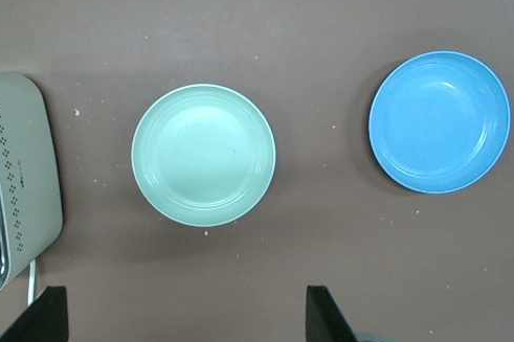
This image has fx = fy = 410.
Input: Hey, if the robot just pushed the gripper straight forward, would it end up within 1 centimetre of the green plate at (x=204, y=144)? Yes or no?
Output: No
Input: After a forward step of 22 centimetres, would the gripper's fingertips sit beyond the green plate at (x=204, y=144)? Yes or no?
Output: No
